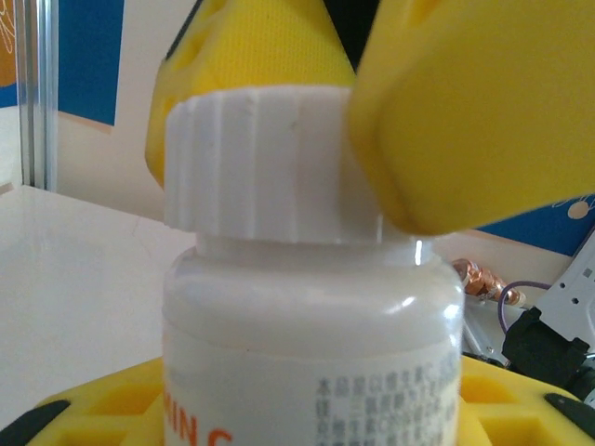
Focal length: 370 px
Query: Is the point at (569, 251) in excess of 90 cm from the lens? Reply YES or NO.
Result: NO
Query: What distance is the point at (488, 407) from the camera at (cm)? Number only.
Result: 5.7
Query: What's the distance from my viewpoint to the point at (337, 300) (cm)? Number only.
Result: 4.3
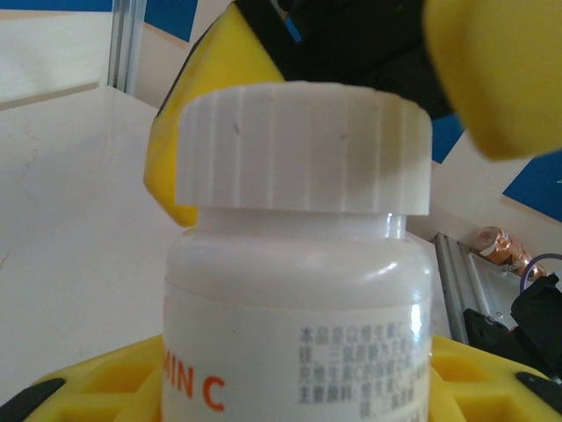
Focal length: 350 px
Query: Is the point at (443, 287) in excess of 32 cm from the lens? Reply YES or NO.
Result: YES
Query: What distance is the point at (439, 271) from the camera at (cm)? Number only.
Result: 59.6
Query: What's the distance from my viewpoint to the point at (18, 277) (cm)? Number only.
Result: 30.8
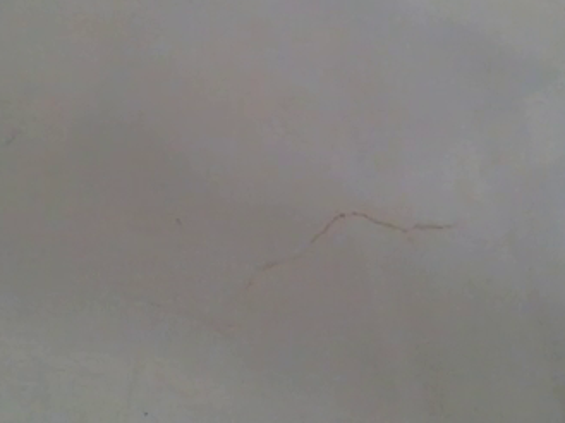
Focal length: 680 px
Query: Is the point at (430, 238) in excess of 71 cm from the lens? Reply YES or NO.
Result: NO
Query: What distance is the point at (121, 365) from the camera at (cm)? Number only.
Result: 24.8
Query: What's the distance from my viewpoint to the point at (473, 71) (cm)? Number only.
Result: 41.7
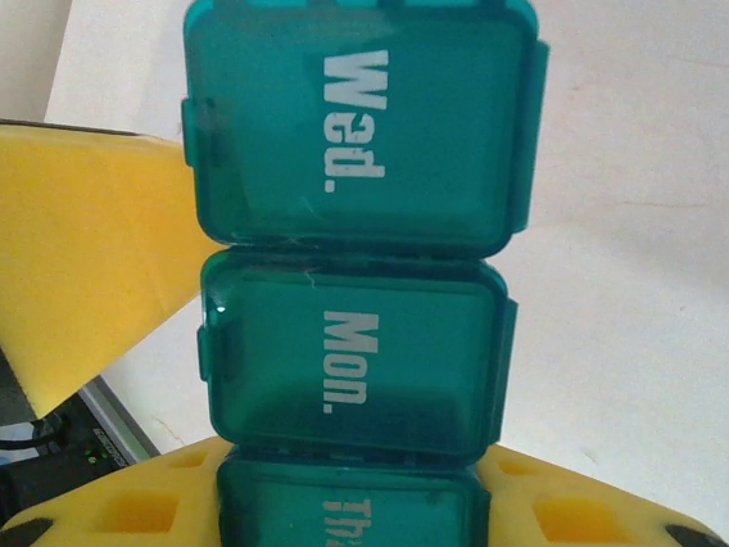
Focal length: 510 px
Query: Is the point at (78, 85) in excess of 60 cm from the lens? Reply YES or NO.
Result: NO
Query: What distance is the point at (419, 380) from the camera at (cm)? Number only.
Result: 6.6
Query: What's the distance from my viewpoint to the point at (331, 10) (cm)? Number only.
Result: 5.7
